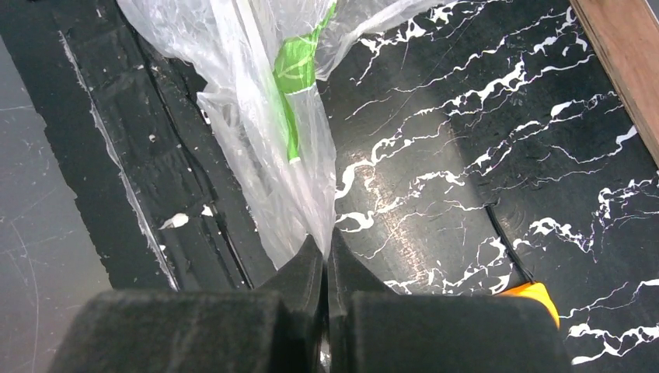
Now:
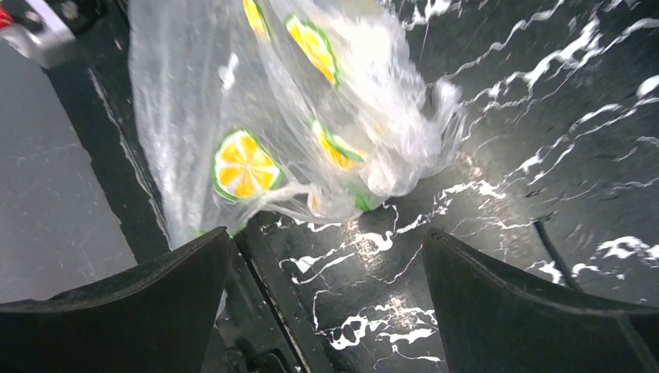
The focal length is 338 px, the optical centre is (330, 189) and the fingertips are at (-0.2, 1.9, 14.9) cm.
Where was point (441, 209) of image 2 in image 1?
[415, 193]
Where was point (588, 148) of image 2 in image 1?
[521, 151]
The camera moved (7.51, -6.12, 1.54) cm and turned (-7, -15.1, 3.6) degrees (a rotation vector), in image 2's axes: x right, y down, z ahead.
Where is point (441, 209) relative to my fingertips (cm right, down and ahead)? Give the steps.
Match in image 1: (415, 193)
Lens distortion: small
Corrected for the turn = (415, 193) rotated by (7, 15.1, -3.6) degrees = (519, 140)
Disparity in x = 519 - 441 = 78 px
Pixels from centre = 519 - 330 = 189 px
Depth = (focal length · move right - pixels from centre · move ahead) / disparity = (338 · 7.51 - 189 · 1.54) / 78 = (2538.38 - 291.06) / 78 = 2247.32 / 78 = 28.8 cm
Right of the camera = (x - centre x) · depth / focal length = (441 - 330) · 28.8 / 338 = 9.5 cm
Down from the camera = (y - centre y) · depth / focal length = (209 - 189) · 28.8 / 338 = 1.7 cm
From the fingertips = (right, down, depth) - fingertips = (9.5, 1.7, 28.8) - (-0.2, 1.9, 14.9) = (9.7, -0.2, 13.9) cm
Between the fingers? no
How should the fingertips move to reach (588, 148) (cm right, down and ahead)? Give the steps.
Match in image 1: (521, 151)
Lens distortion: small
Corrected for the turn = (521, 151) rotated by (7, 15.1, -3.6) degrees = (666, 76)
Disparity in x = 666 - 588 = 78 px
Pixels from centre = 666 - 330 = 336 px
Depth = (focal length · move right - pixels from centre · move ahead) / disparity = (338 · 7.51 - 336 · 1.54) / 78 = (2538.38 - 517.44) / 78 = 2020.94 / 78 = 25.9 cm
Right of the camera ≈ 20.1 cm
Down from the camera ≈ -3.2 cm
From the fingertips = (right, down, depth) - fingertips = (20.1, -3.2, 25.9) - (-0.2, 1.9, 14.9) = (20.3, -5.1, 11.0) cm
Between the fingers? no
